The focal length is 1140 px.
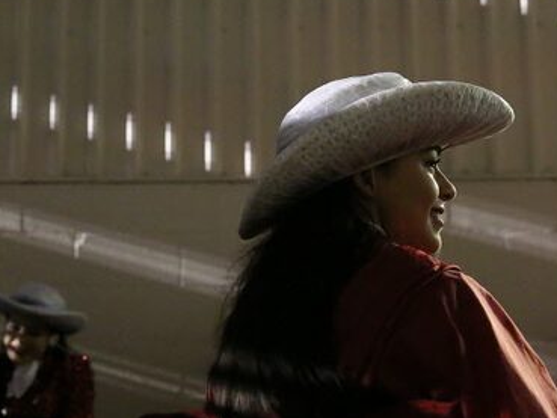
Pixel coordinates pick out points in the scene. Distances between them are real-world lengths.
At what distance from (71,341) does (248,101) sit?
51.3 inches

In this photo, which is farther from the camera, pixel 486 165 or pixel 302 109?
pixel 486 165

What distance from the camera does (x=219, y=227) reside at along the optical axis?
4951mm

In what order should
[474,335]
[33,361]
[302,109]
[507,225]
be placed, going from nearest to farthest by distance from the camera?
[474,335] < [302,109] < [33,361] < [507,225]

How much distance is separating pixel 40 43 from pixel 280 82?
3.61 ft

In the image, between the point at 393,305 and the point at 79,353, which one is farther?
the point at 79,353

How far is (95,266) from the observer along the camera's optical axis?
16.1ft

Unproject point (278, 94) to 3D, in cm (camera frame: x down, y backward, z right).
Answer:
(-51, -507, 0)

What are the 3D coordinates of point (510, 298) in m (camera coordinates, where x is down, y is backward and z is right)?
(0.37, -4.93, 0.96)

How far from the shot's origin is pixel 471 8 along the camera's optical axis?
16.9 ft

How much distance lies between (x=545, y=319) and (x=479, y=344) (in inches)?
147

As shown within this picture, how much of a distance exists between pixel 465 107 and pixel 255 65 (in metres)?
3.45

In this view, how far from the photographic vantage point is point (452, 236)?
498 centimetres

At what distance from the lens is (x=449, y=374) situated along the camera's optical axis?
4.31ft

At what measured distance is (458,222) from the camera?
4994mm

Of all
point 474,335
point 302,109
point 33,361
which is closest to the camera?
point 474,335

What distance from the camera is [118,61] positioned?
5083 millimetres

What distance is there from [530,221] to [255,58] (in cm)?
136

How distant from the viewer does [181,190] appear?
4.97 m

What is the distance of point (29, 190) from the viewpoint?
16.3 ft

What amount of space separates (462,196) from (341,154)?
349 cm

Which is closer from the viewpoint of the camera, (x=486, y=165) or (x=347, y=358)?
(x=347, y=358)

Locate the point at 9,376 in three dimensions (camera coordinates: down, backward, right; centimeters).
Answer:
(64, -426, -101)
